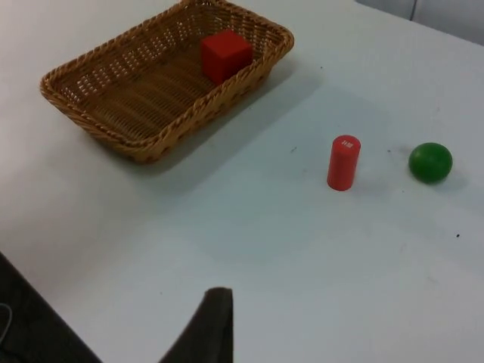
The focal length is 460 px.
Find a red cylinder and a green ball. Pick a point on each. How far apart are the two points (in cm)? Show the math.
Red cylinder: pixel (343, 162), depth: about 48.1 cm
Green ball: pixel (430, 162), depth: about 49.5 cm
Gap across the image: about 9.5 cm
Depth gap = 49.5 - 48.1 = 1.4 cm
Straight-line distance = sqrt(gap across the image^2 + depth gap^2) = sqrt(9.5^2 + 1.4^2) = 9.6 cm
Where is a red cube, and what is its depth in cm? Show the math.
Pixel: (226, 54)
Edges: (202, 67), (246, 39)
Span in the image = sqrt((246 - 202)^2 + (67 - 39)^2) = 52 px
Real span: about 7.0 cm
Depth = focal length * real span / span in the image = 460 * 7.0 / 52 = 61.9 cm
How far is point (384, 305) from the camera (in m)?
0.423
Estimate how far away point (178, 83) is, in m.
0.634
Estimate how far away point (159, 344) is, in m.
0.406
